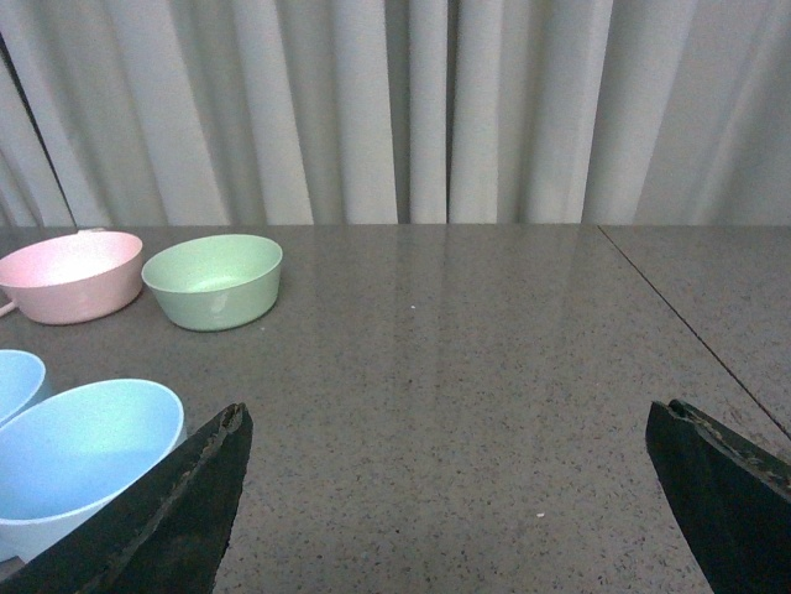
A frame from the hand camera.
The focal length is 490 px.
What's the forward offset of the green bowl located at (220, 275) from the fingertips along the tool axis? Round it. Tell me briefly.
Looks like 36 centimeters.

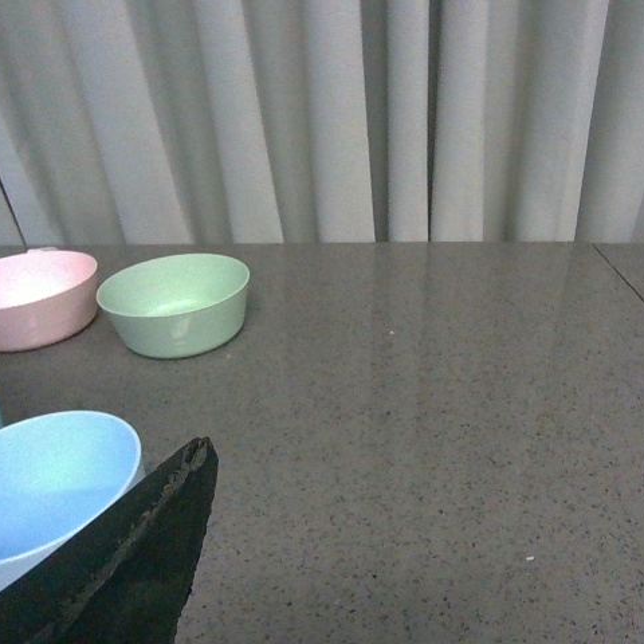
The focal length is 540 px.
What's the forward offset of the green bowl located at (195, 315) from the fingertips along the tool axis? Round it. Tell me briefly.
Looks like 26 centimeters.

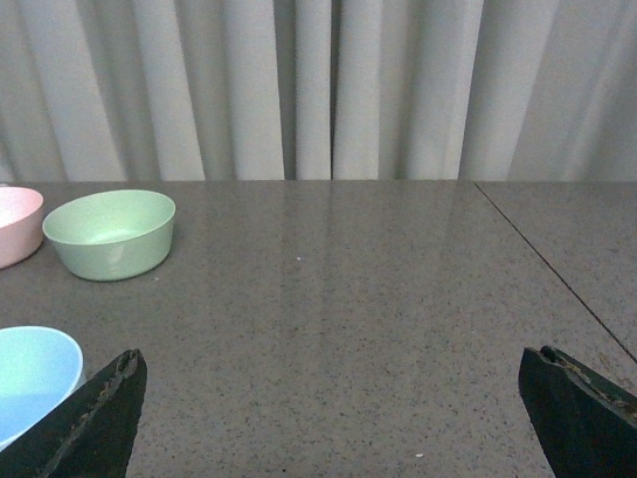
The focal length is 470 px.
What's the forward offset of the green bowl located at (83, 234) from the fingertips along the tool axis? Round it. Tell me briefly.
Looks like 33 centimeters.

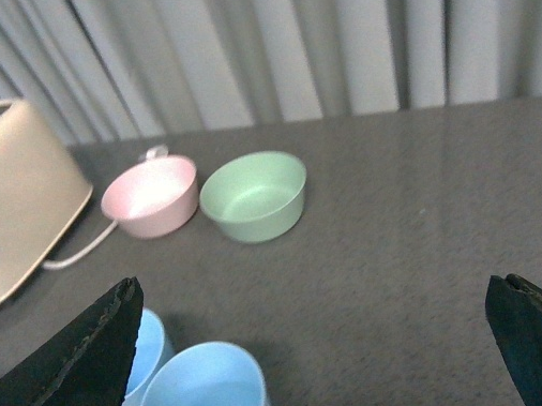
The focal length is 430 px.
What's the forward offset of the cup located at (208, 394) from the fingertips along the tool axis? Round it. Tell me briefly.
Looks like 11 centimeters.

